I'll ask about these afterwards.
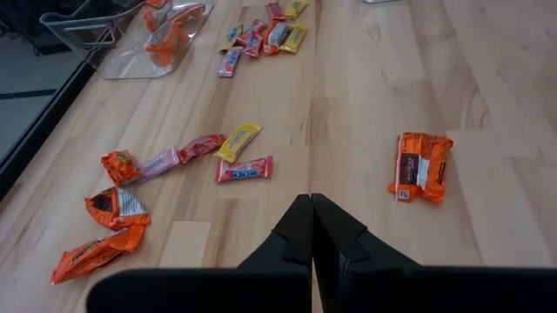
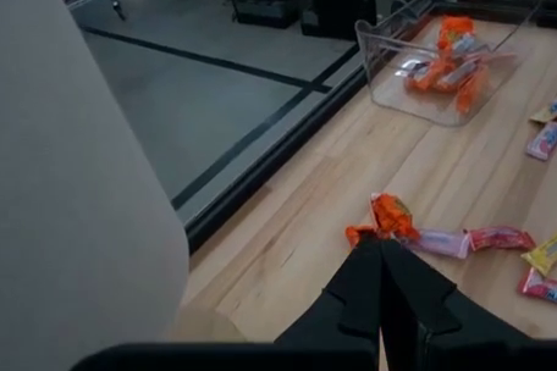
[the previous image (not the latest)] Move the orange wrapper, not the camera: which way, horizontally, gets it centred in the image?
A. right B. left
A.
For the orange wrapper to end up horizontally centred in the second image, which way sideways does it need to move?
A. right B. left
B.
